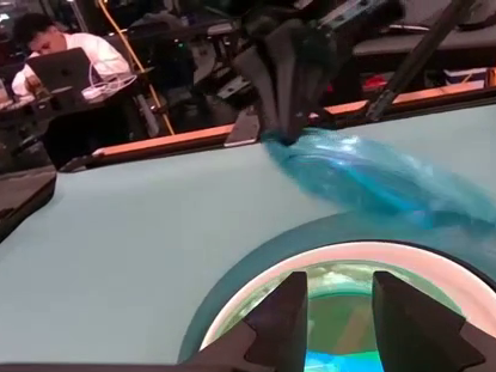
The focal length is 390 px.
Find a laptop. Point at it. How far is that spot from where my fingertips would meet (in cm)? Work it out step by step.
Where the fingertips would meet: at (338, 286), depth ≈ 11.0 cm
Laptop: at (61, 67), depth ≈ 200.0 cm
Ahead = object depth - fingertip depth = 200.0 - 11.0 = 189.0 cm
Right of the fingertips ≈ -126.7 cm
Down from the fingertips ≈ -80.9 cm
Distance = sqrt(ahead^2 + right^2 + down^2) = sqrt(189.0^2 + (-126.7)^2 + (-80.9)^2) = 241.5 cm
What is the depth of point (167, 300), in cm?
35.8
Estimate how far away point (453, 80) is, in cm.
79.3
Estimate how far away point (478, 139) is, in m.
0.50
